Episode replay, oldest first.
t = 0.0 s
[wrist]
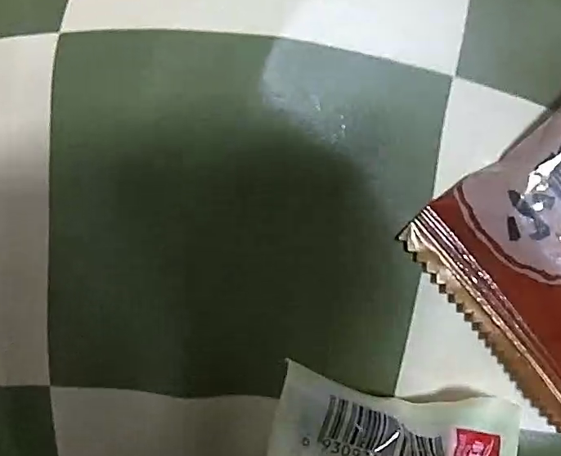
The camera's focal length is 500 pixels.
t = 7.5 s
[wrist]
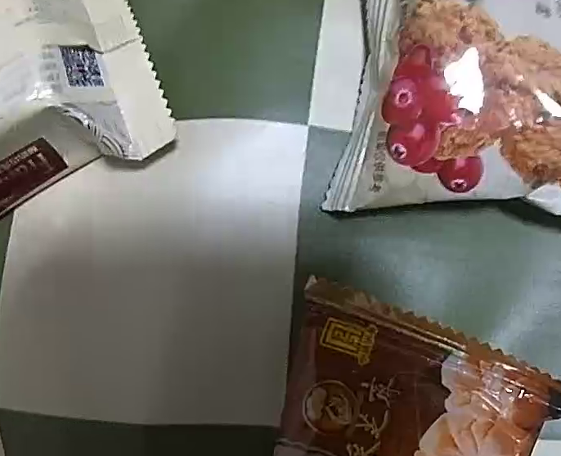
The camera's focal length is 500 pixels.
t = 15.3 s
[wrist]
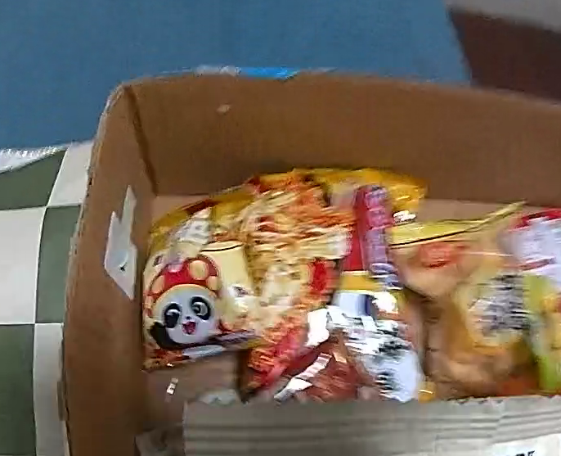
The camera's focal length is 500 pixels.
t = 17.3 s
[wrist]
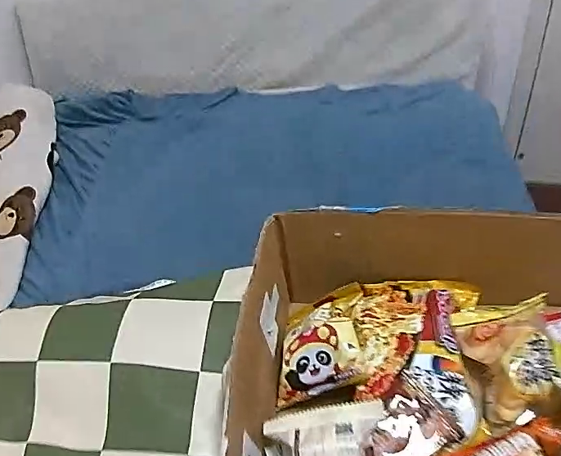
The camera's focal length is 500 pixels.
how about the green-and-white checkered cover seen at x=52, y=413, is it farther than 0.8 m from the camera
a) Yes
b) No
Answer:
b
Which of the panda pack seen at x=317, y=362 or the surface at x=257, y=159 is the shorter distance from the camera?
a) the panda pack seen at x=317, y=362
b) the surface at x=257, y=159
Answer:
a
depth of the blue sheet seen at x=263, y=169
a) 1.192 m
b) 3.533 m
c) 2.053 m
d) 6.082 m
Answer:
a
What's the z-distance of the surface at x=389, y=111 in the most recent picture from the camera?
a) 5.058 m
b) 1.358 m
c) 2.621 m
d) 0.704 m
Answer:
b
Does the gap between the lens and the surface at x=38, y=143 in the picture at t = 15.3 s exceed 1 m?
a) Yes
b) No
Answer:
b
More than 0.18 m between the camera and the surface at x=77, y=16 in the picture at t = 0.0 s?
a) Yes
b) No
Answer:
b
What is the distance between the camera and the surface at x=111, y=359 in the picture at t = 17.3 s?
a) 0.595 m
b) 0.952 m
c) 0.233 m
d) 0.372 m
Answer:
d
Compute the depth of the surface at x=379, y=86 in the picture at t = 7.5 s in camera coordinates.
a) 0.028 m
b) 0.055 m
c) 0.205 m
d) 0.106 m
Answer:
d
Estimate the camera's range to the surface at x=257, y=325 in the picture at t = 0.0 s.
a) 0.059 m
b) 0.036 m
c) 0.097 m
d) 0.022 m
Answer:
c
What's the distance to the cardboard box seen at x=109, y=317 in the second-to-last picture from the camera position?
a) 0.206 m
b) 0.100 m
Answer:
a
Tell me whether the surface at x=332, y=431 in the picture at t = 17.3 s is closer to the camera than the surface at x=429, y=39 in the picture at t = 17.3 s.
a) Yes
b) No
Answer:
a
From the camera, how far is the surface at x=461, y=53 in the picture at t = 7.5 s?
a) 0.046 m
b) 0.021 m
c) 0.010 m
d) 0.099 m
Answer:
d
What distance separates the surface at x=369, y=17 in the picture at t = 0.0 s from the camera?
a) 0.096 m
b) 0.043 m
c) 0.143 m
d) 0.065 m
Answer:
a
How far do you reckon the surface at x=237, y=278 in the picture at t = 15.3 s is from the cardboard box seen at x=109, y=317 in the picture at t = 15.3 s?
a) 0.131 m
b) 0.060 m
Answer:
b
